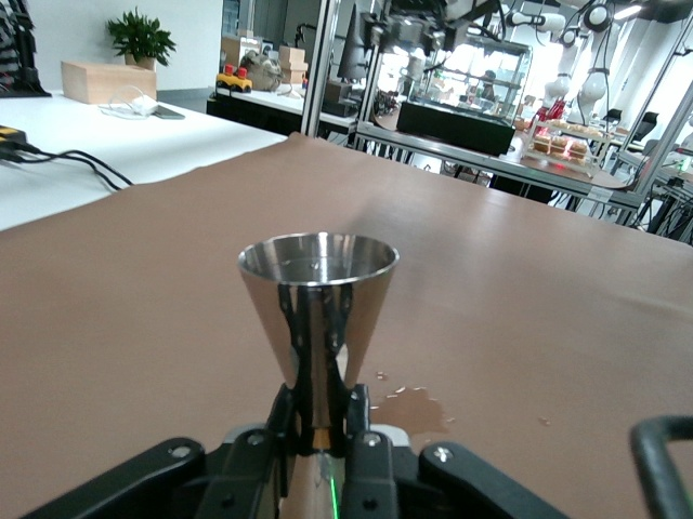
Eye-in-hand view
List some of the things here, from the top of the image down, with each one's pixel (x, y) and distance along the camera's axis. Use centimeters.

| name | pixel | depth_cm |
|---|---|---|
| yellow toy truck | [229, 81] | 191.4 |
| cardboard box | [83, 82] | 112.0 |
| black handle | [665, 493] | 14.3 |

